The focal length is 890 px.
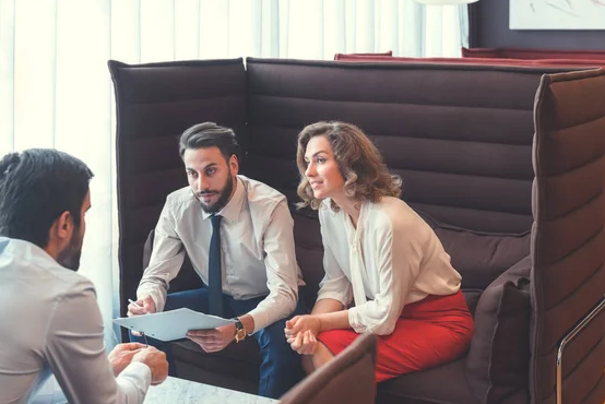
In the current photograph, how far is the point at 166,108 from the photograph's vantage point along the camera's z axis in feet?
10.7

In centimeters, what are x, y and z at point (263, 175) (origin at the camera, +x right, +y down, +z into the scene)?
(-16, -11, 362)

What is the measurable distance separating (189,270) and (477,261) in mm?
1056

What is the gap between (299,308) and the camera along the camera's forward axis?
10.2ft

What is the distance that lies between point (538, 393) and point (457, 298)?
40 centimetres

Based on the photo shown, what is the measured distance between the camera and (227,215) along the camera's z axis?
3.04m

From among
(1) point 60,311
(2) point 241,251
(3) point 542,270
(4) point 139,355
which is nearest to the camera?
(1) point 60,311

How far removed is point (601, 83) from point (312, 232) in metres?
1.18

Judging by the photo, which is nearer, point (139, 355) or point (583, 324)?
point (139, 355)

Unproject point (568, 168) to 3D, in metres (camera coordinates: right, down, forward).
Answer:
(0.78, -0.10, 2.62)

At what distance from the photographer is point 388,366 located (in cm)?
272

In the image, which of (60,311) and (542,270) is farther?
(542,270)

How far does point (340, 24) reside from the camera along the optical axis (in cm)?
504

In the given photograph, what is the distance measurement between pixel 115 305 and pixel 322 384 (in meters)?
2.96

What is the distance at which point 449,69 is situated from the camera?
10.3 feet

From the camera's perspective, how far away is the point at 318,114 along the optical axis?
340 cm

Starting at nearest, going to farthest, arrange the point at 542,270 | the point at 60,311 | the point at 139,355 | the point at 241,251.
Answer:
1. the point at 60,311
2. the point at 139,355
3. the point at 542,270
4. the point at 241,251

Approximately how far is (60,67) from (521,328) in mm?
1978

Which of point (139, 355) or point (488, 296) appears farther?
point (488, 296)

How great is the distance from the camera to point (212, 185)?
116 inches

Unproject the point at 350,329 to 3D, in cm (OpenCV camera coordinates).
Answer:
(15, 41, 286)

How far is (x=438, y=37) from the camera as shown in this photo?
20.7 ft

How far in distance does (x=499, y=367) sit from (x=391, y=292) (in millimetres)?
384
